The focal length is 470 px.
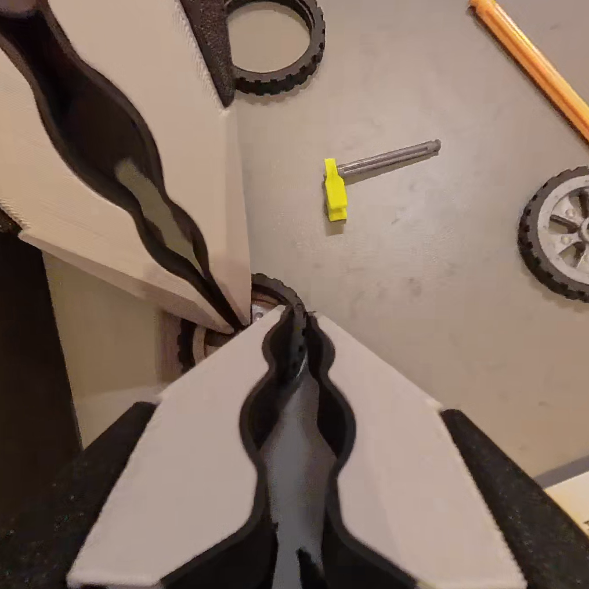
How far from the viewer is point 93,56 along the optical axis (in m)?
0.11

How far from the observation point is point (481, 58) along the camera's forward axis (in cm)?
18.6

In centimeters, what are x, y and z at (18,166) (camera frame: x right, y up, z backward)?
(-6.1, 2.7, -11.0)

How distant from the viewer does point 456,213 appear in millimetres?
169

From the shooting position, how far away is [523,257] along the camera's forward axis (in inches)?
6.40

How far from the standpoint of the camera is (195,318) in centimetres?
14.4

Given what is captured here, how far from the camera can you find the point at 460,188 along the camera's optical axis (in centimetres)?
17.2

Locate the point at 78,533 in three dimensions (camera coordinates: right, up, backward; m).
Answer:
(-0.032, -0.036, -0.065)

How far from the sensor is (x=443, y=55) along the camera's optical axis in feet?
0.61

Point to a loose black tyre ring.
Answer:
(274,40)

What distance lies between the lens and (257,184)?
0.18m

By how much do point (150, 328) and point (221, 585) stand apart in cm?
11.1
